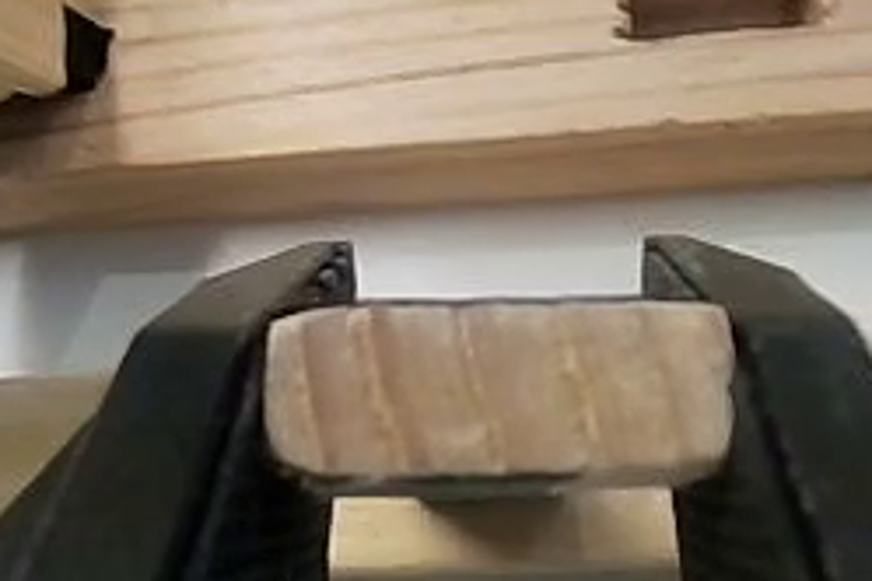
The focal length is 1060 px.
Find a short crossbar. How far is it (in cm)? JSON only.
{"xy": [502, 390], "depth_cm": 7.1}
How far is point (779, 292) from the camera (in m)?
0.081
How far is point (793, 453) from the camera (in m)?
0.065
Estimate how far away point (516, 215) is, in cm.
19.1
